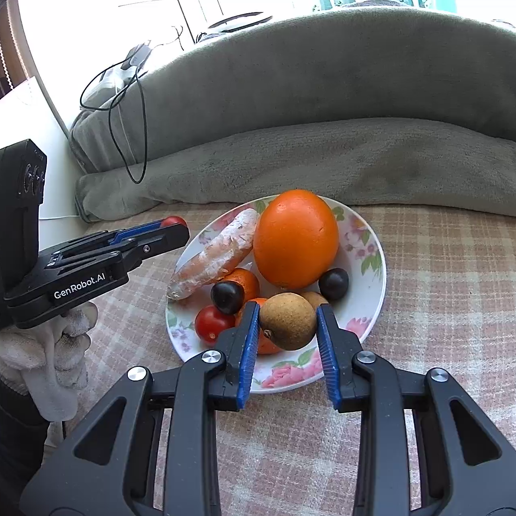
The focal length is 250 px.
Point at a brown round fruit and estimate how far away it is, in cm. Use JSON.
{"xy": [287, 321], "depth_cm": 10.4}
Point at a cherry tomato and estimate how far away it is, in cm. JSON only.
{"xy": [213, 324], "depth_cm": 15.8}
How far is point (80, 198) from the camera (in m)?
0.385
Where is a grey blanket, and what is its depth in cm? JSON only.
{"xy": [344, 162], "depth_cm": 23.5}
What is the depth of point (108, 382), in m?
0.180
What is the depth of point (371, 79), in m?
0.189
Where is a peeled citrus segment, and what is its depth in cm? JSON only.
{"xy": [219, 250], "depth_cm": 18.1}
